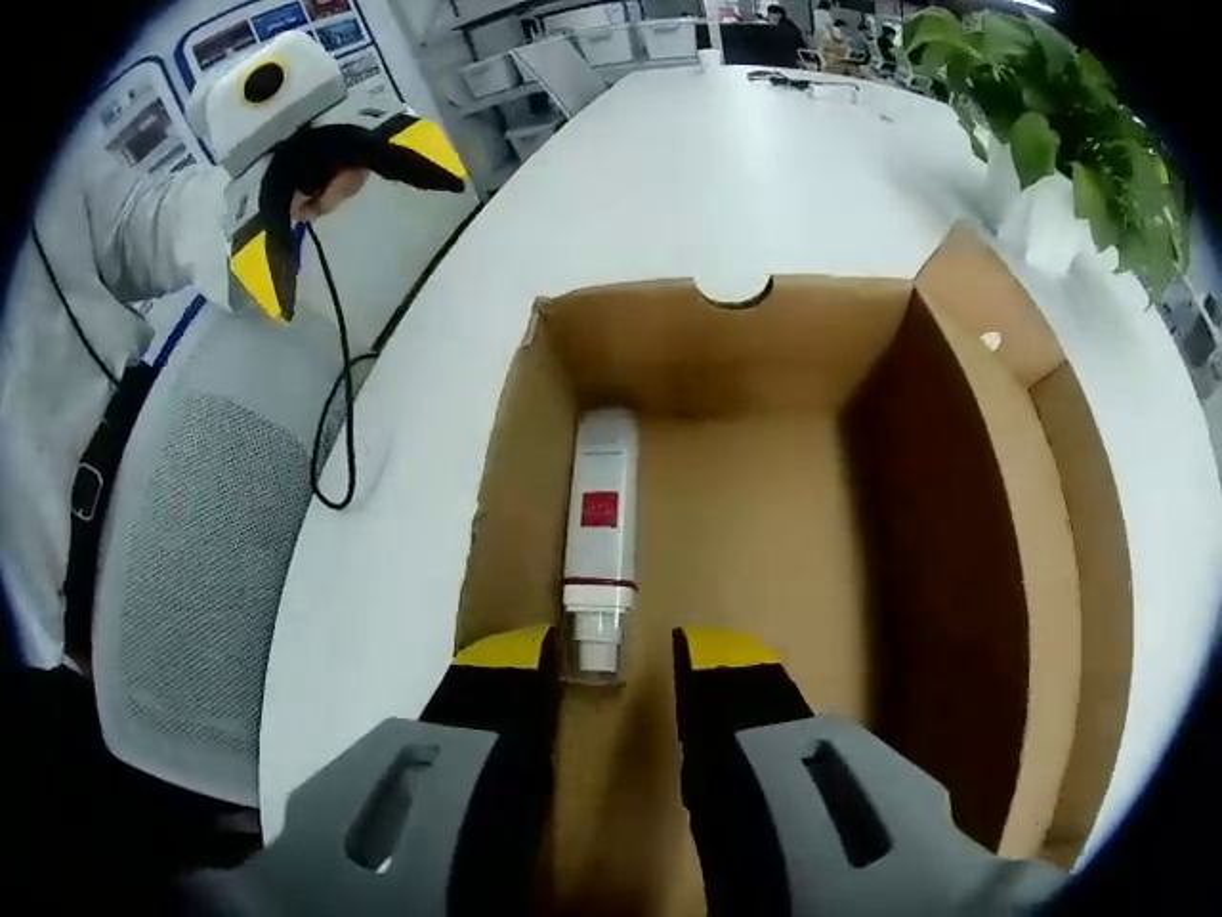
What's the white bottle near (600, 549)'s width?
2.7 centimeters.
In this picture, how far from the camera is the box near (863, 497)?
16.4 centimeters.
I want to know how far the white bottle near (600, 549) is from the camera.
15.2 centimeters.
